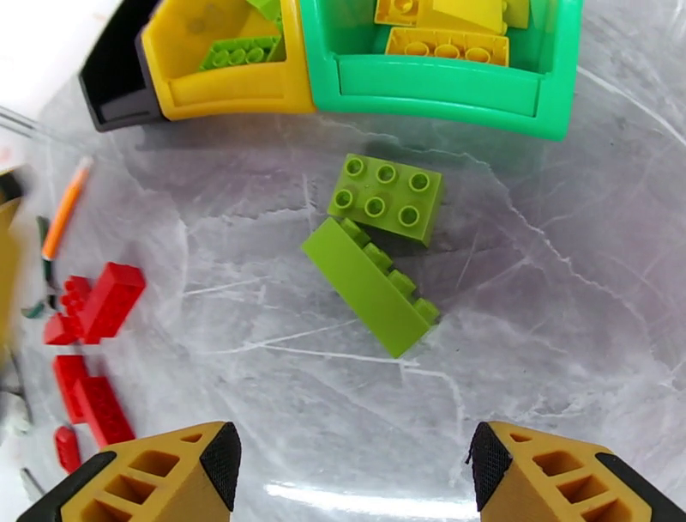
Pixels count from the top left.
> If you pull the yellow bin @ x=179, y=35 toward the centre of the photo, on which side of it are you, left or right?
right
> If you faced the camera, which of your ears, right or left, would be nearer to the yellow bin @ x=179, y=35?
right
